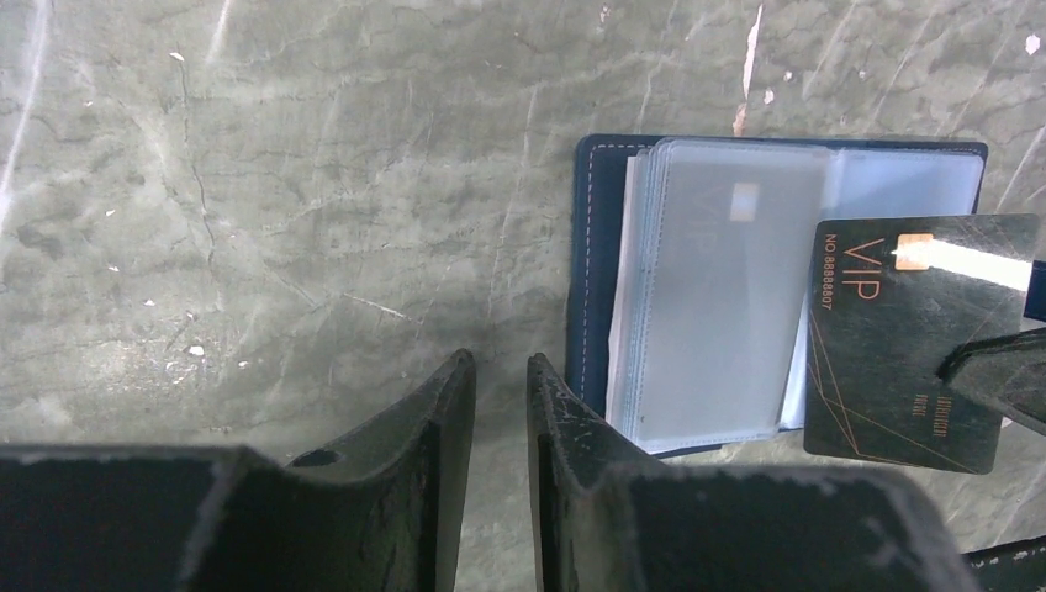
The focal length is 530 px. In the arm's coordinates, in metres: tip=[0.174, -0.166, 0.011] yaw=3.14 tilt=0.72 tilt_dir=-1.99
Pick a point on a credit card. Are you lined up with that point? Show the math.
Credit card: pixel (919, 345)
Spot straight below the gripper: (492, 353)
Gap right in the image ≈ 0.124 m
Gap up in the image ≈ 0.001 m
Image right, in the arm's axes = (cos(yaw), sin(yaw)) = (cos(3.14), sin(3.14)) = (-1.000, 0.002)
Image up, in the arm's axes = (-sin(yaw), cos(yaw)) = (-0.002, -1.000)
Move = gap right × image right + gap up × image up = 0.124 × (-1.000, 0.002) + 0.001 × (-0.002, -1.000) = (-0.124, -0.001) m
Target = tip + move = (0.174, -0.166) + (-0.124, -0.001) = (0.050, -0.167) m
Length of the move = √((-0.124)² + (-0.001)²) = 0.124 m
Lined up (within 0.02 m)? 0.124 ≥ 0.02, so no
